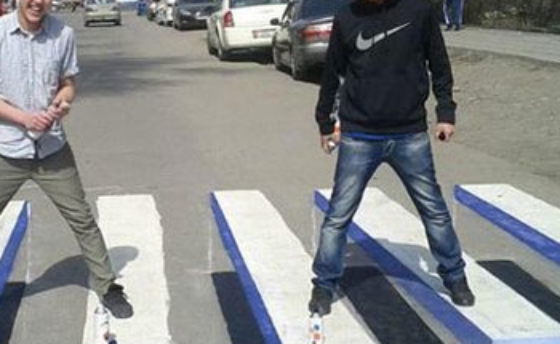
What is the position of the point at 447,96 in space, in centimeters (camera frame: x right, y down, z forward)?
(84, -38, 550)

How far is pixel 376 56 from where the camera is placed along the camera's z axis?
533 cm

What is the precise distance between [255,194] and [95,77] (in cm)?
1372

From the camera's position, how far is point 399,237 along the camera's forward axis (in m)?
7.47

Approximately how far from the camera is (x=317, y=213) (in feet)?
27.5

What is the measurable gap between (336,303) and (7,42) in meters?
2.26

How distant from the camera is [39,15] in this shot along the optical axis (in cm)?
504

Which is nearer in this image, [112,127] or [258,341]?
[258,341]

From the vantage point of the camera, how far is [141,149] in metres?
11.9

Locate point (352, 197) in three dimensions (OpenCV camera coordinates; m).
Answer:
(0.37, 0.13, 5.52)

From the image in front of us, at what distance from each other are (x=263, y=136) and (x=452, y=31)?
18099 mm

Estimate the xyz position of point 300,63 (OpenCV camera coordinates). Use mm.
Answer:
(348, -1977, 19439)

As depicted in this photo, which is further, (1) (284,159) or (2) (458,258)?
(1) (284,159)

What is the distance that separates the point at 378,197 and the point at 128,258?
2773mm

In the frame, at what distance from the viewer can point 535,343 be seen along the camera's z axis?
5.06 m

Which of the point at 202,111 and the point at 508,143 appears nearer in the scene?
the point at 508,143

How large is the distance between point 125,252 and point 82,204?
166 centimetres

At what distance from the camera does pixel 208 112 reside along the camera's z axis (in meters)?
15.4

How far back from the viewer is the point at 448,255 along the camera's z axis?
5.70 metres

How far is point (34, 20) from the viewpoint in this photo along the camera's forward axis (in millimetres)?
5041

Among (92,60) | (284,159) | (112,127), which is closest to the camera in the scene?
(284,159)

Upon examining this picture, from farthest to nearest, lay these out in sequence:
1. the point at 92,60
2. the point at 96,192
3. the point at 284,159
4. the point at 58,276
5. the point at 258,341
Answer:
1. the point at 92,60
2. the point at 284,159
3. the point at 96,192
4. the point at 58,276
5. the point at 258,341

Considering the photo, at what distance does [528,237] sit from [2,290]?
362cm
